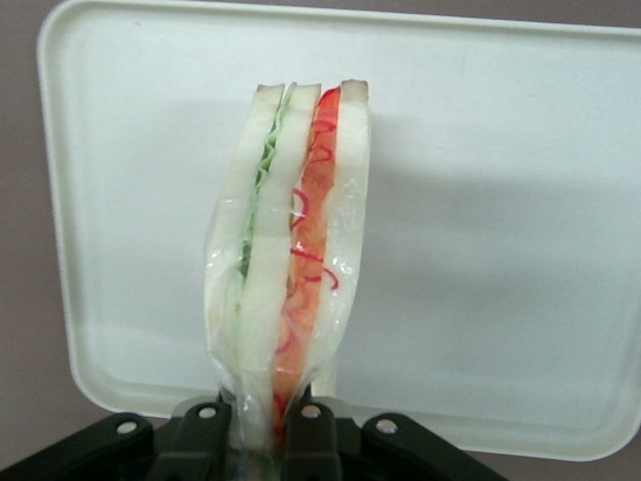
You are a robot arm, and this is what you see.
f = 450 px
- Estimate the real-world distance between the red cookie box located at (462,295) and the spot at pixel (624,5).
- Not visible.
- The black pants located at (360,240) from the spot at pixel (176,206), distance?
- Not visible.
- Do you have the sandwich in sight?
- Yes.
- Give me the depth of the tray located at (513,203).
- 264 mm.
